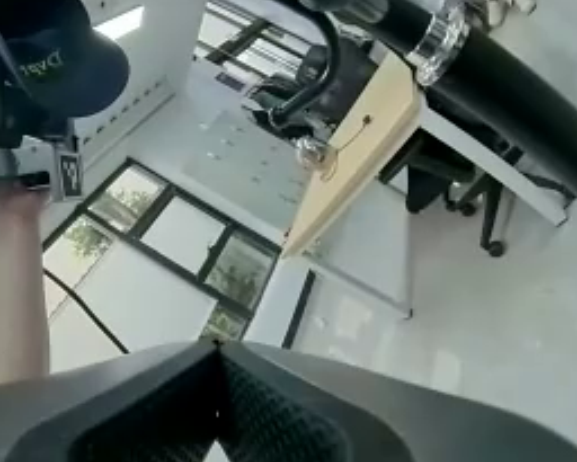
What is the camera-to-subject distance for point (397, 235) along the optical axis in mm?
2366

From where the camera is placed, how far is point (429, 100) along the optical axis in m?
1.100

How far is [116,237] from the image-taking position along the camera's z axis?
3311 mm

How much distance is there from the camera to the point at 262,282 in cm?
377.6

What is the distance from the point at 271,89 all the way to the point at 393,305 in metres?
3.554

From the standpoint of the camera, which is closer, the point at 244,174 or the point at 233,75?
the point at 244,174

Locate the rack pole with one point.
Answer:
(571, 143)

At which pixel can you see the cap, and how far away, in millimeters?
(34, 57), 280 millimeters

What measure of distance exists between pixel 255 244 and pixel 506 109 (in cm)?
379.7

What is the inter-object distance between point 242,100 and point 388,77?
350.7 cm

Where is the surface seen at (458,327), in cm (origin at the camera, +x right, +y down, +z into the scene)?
(73.8, 42.4, 144.0)

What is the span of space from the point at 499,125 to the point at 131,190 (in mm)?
3974

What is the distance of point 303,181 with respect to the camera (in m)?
3.973

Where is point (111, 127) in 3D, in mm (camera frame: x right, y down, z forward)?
(-2054, -1196, 3497)

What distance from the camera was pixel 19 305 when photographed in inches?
10.38

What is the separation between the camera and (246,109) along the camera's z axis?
4316 mm

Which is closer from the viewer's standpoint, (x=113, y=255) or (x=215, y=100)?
(x=113, y=255)

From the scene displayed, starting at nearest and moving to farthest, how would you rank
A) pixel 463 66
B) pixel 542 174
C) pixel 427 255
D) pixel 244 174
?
pixel 463 66, pixel 542 174, pixel 427 255, pixel 244 174

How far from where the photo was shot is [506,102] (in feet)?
0.662
